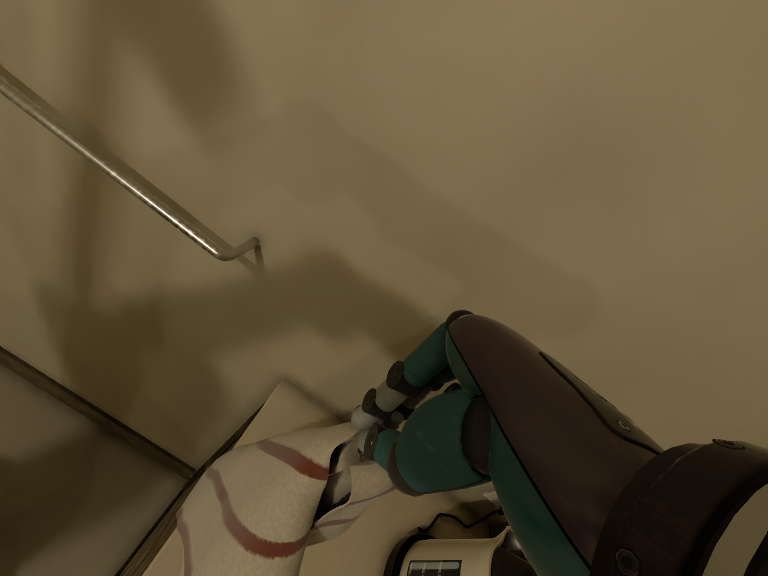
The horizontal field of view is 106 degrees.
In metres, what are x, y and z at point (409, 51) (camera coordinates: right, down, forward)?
(0.026, -0.241, 0.296)

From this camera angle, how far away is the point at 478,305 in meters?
0.42

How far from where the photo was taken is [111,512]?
0.91 metres

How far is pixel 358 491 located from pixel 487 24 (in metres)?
0.39

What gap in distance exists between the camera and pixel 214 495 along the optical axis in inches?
10.40

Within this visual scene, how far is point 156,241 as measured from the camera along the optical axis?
0.52 meters

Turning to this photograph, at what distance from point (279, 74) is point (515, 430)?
1.365 ft

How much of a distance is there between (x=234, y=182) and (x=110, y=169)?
14.3 cm

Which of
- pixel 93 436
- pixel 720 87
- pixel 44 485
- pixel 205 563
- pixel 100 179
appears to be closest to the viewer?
pixel 205 563

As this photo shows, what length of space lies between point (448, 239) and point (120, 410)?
1175mm

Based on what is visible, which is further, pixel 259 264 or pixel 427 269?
pixel 259 264

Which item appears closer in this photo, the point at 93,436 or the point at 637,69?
the point at 637,69

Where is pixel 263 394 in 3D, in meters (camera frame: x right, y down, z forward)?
(-0.282, 0.249, 0.678)

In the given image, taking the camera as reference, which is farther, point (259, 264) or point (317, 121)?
point (259, 264)

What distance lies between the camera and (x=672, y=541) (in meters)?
0.04

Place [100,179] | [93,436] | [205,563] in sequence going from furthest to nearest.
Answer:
1. [93,436]
2. [100,179]
3. [205,563]

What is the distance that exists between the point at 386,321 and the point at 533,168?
0.29 metres

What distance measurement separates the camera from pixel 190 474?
1029mm

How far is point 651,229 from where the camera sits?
32.1 cm

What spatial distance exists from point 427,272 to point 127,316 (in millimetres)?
695

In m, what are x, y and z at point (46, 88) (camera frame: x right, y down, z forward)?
(-0.490, -0.290, 0.421)

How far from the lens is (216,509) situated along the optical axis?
0.24 m

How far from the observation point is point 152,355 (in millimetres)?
716
